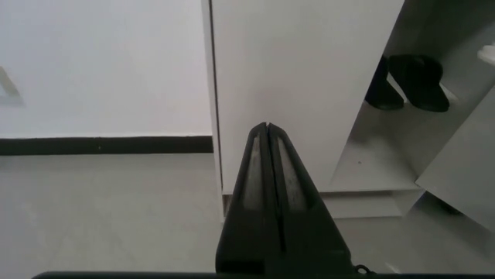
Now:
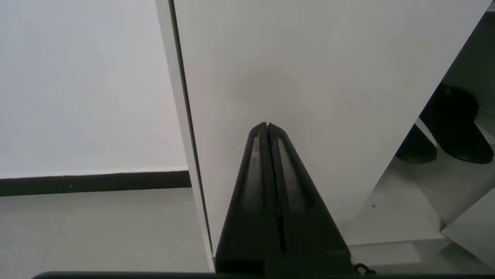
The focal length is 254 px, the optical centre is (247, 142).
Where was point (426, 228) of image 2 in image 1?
[401, 178]
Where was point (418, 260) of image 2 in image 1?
[399, 213]
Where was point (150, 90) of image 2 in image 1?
[173, 59]
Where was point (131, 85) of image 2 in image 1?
[158, 54]
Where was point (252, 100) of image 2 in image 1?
[259, 36]
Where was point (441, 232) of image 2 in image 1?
[415, 182]
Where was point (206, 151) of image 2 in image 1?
[226, 77]
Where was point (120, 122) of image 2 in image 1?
[146, 88]
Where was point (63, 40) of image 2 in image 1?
[107, 14]
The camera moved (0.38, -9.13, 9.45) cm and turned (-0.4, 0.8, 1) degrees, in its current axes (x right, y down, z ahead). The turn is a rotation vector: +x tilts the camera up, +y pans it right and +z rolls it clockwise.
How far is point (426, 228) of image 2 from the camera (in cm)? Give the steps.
Same point in image 1: (401, 178)
Lens distortion: small
Corrected for the turn = (401, 178) rotated by (0.4, -0.8, -1) degrees = (397, 173)
Shift in y = 173 - 228 = -55 px
Pixels from centre = 173 - 142 = 31 px
Depth = (focal length · move down - pixels from centre · move ahead) / shift = (254 · (-9.13) - 31 · 9.45) / (-55) = (-2319.02 - 292.95) / (-55) = -2611.97 / (-55) = 47.5 cm
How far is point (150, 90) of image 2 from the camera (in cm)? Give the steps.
Same point in image 1: (173, 59)
Lens distortion: small
Corrected for the turn = (173, 59) rotated by (0.4, -0.8, -1) degrees = (167, 58)
Shift in y = 58 - 90 = -32 px
Pixels from centre = 58 - 142 = -84 px
Depth = (focal length · move down - pixels from centre · move ahead) / shift = (254 · (-9.13) - (-84) · 9.45) / (-32) = (-2319.02 - (-793.8)) / (-32) = -1525.22 / (-32) = 47.7 cm
